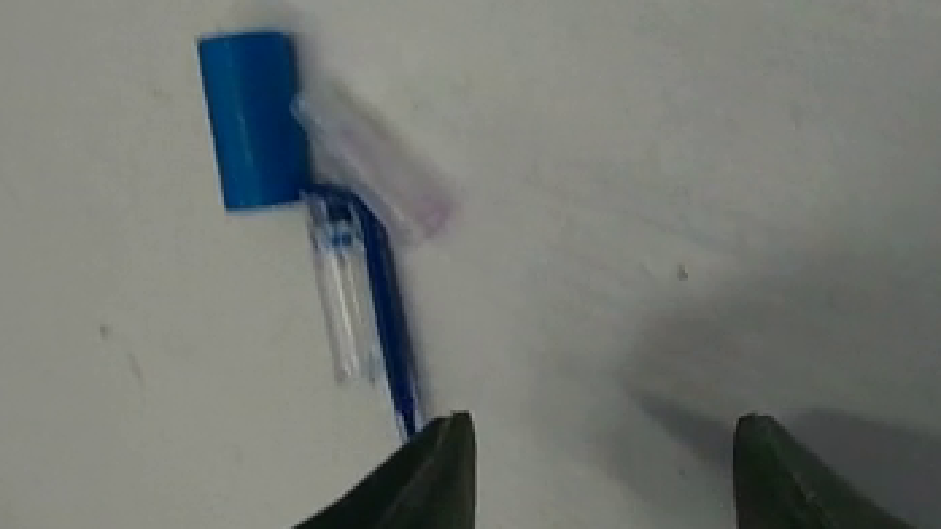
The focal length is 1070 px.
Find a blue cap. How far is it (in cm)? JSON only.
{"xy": [246, 66], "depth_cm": 18.0}
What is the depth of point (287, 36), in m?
0.188
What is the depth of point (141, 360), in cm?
22.6
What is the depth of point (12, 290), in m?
0.245
